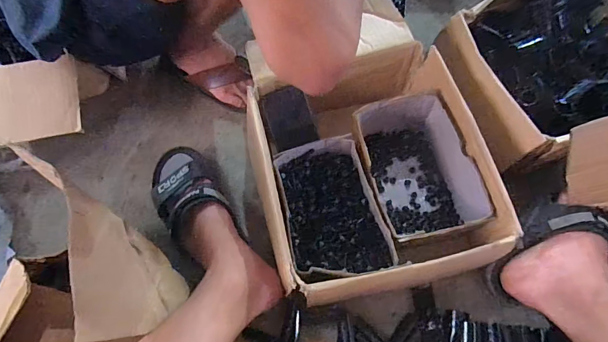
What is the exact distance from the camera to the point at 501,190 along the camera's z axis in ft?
1.66

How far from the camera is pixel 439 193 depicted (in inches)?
24.53

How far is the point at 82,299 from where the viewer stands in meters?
0.35

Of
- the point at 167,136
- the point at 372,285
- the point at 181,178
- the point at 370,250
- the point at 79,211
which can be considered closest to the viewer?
the point at 79,211

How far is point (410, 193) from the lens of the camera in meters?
0.63

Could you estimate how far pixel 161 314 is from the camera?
1.466 feet

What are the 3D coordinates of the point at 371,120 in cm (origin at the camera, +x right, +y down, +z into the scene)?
(11.2, -8.5, 63.2)

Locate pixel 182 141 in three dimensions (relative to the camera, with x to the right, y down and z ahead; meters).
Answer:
(-0.225, -0.056, 0.686)

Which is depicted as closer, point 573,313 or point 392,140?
point 573,313

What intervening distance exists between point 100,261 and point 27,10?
1.196 ft

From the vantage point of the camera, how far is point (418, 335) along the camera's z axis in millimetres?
531

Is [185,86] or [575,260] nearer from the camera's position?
[575,260]

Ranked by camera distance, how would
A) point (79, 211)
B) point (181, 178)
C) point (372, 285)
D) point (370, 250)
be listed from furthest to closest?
point (181, 178), point (370, 250), point (372, 285), point (79, 211)

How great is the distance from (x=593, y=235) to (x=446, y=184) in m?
0.19

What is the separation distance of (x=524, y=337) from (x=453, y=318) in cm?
8.3

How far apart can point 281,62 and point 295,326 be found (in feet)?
1.30

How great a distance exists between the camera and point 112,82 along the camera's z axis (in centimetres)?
71.5

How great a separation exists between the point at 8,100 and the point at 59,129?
0.10 meters

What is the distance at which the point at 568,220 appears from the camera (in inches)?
20.89

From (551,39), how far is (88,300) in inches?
29.51

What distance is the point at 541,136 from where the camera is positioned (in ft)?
1.76

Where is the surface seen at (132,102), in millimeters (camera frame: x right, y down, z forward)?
(-335, -134, 716)

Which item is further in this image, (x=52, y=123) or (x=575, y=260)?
(x=52, y=123)
